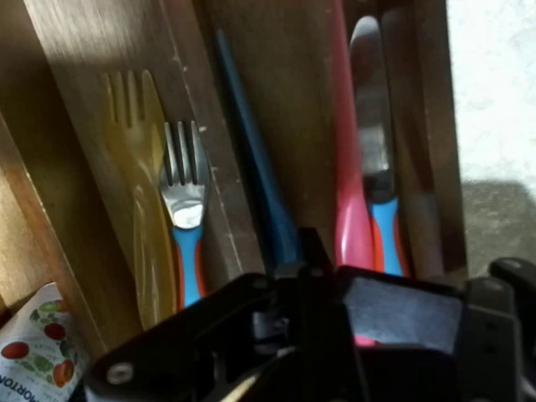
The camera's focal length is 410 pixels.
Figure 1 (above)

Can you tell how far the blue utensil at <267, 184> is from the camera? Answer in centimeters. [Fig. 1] About 16 centimetres
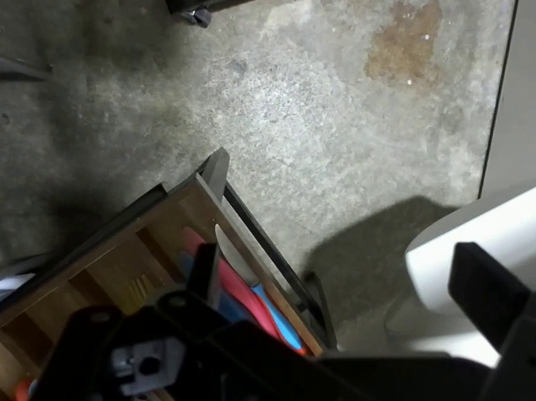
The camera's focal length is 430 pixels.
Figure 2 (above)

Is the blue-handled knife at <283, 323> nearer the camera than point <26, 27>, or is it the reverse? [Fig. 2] The blue-handled knife at <283, 323>
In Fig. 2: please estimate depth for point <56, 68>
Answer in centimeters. About 102 centimetres
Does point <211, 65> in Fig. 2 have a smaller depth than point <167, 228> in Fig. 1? No
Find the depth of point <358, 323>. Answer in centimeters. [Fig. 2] About 117 centimetres
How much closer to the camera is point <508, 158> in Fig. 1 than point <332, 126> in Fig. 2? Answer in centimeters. 25 centimetres
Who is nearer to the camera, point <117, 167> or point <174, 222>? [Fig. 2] Point <174, 222>
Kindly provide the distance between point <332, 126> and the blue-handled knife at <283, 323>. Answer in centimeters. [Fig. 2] About 78 centimetres
